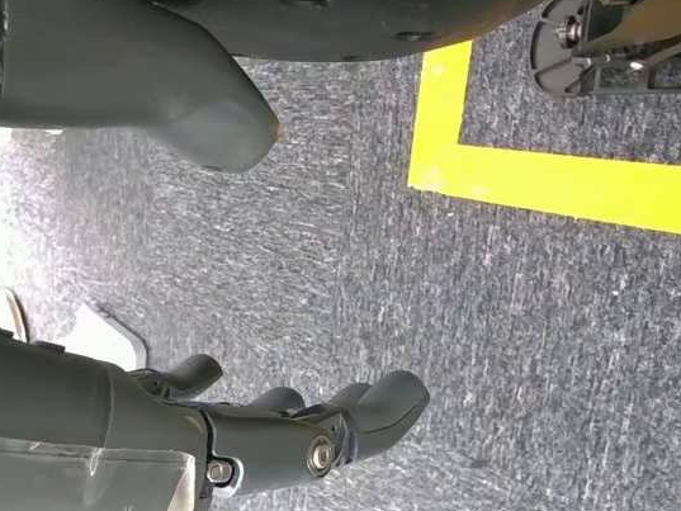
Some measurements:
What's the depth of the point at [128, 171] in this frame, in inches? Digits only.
35.2
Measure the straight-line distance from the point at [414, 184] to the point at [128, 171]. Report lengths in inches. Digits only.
21.0
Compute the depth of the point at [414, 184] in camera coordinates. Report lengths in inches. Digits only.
23.4
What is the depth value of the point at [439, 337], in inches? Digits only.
23.6
